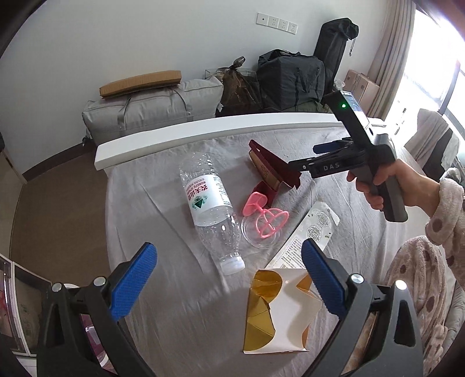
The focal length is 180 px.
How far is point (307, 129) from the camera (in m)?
0.510
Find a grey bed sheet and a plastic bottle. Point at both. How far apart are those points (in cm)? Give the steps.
Grey bed sheet: at (186, 321), depth ≈ 19.8 cm
Plastic bottle: at (217, 224), depth ≈ 24.0 cm
Gap across the image ≈ 14.4 cm
Depth gap = 24.0 - 19.8 = 4.2 cm
Straight-line distance = √(gap across the image² + depth gap²) = √(14.4² + 4.2²) = 15.0 cm
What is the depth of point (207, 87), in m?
0.741
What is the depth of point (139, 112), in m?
0.652
